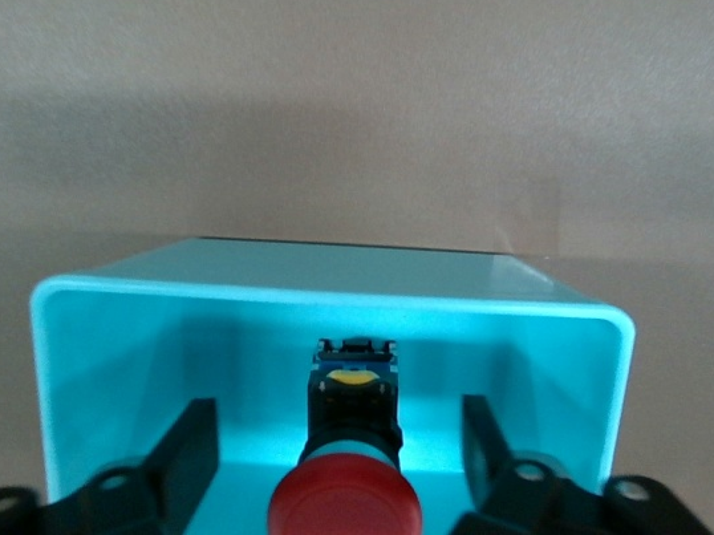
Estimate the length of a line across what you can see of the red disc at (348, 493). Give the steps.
Real span ≈ 3.3 cm
Edge pixels: (274, 493), (414, 493)
Apparent span = 414 − 274 = 140 px
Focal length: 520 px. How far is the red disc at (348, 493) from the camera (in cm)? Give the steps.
Distance = focal length × real span / apparent span = 520 × 3.3 / 140 = 12.3 cm
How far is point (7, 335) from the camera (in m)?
0.196
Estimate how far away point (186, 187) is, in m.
0.185
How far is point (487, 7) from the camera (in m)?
0.173
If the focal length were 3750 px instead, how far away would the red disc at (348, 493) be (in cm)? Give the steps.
Distance = focal length × real span / apparent span = 3750 × 3.3 / 140 = 88.4 cm
